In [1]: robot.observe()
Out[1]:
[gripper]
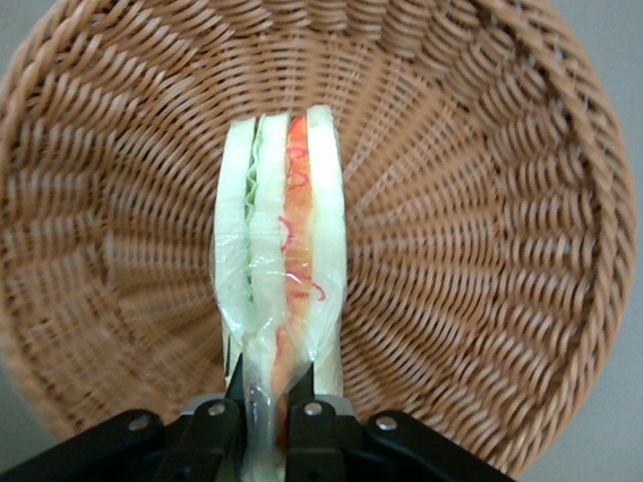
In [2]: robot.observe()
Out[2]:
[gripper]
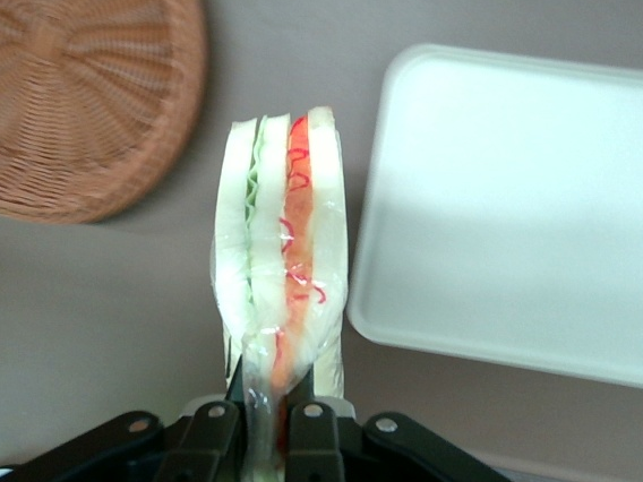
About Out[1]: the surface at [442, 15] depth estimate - 18.8 centimeters
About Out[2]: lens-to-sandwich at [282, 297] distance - 15.1 centimeters
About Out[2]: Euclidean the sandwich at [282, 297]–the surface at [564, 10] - 33.8 centimeters
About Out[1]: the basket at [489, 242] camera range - 23.3 centimeters
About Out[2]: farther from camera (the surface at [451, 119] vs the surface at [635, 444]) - the surface at [635, 444]
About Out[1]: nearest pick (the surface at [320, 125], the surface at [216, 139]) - the surface at [320, 125]
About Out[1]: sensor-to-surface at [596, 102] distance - 17.8 centimeters
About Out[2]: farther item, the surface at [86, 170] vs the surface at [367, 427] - the surface at [86, 170]
